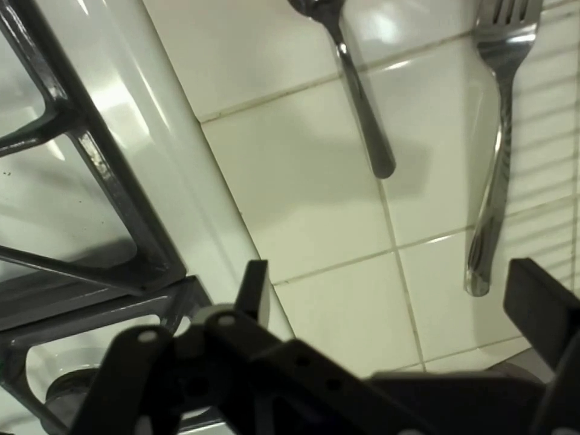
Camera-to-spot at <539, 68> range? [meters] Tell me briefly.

About 0.218 m from the camera.

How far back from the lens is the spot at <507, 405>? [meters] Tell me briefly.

Somewhere near 0.085 m.

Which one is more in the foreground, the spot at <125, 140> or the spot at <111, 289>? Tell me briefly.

The spot at <125, 140>, I think.

